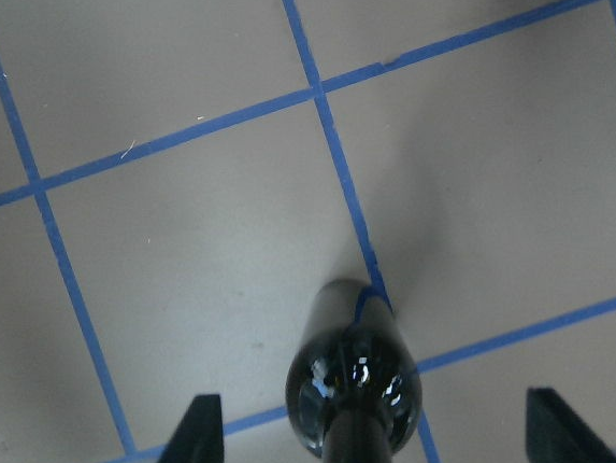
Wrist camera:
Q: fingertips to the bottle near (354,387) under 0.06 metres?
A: nope
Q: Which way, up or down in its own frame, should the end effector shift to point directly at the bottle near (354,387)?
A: down
